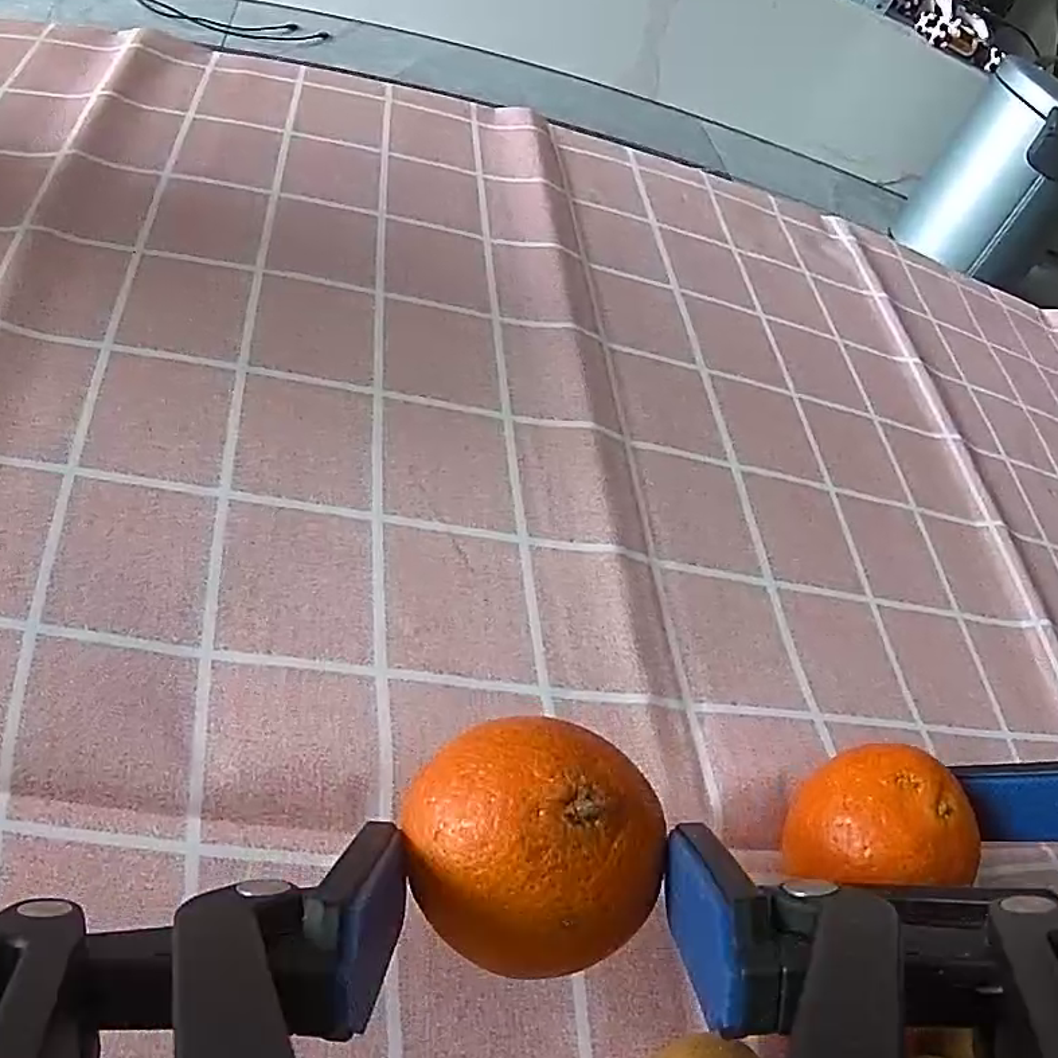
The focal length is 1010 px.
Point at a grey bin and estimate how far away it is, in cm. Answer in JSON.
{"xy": [1029, 151], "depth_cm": 129.4}
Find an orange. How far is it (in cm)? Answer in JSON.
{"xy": [537, 836], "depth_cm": 13.6}
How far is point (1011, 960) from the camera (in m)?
0.080
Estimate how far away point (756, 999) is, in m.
0.099
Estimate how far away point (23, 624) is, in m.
0.189
